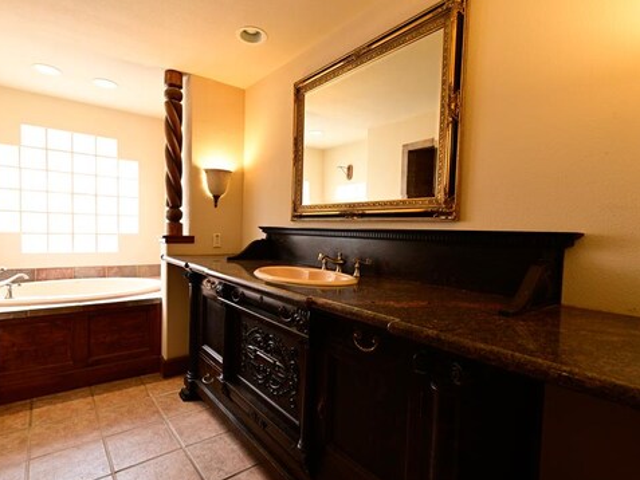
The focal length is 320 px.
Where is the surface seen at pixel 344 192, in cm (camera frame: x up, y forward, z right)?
(27, 183, 12)

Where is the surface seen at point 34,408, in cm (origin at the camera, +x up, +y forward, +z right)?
(-105, 181, -178)

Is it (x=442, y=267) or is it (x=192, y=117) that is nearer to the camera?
(x=442, y=267)

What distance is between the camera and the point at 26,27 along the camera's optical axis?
1738 millimetres

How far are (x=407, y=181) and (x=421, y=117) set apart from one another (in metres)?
0.28

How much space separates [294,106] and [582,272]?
1734mm

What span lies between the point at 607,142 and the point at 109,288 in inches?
143

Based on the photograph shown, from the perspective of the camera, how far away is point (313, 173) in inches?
79.5

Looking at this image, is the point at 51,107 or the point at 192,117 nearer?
the point at 192,117

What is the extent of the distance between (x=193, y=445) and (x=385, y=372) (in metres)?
1.27

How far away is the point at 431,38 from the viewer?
57.3 inches

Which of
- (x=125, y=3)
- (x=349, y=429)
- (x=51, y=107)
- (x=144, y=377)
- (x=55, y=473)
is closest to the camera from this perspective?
(x=349, y=429)

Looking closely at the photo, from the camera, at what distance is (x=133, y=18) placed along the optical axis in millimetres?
1691

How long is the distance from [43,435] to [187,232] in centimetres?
145

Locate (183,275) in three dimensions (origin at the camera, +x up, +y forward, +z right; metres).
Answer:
(-0.27, 2.37, -1.06)

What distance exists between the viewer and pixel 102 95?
2.81 meters

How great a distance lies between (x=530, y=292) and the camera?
1.00 metres

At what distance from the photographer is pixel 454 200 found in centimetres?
138

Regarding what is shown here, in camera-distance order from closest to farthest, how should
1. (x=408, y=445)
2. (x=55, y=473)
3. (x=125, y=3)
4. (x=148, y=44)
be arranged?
(x=408, y=445) < (x=55, y=473) < (x=125, y=3) < (x=148, y=44)

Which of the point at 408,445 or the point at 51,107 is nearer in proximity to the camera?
the point at 408,445

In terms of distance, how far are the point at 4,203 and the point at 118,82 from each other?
1559 mm

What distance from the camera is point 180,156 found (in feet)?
7.72

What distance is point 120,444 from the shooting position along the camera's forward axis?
157cm
